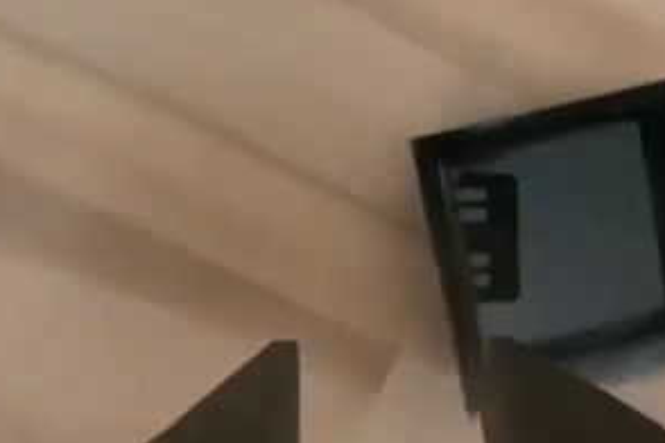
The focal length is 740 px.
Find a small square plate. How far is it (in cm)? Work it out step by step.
Location: (571, 190)
Edges: (554, 107), (615, 378)
Span in the image = √((615 - 554)² + (378 - 107)²) = 278 px
True span ≈ 6.3 cm
Distance = focal length · true span / span in the image = 740 · 6.3 / 278 = 16.8 cm
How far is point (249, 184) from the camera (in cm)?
16.7
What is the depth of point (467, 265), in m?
0.167
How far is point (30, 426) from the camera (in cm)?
17.4
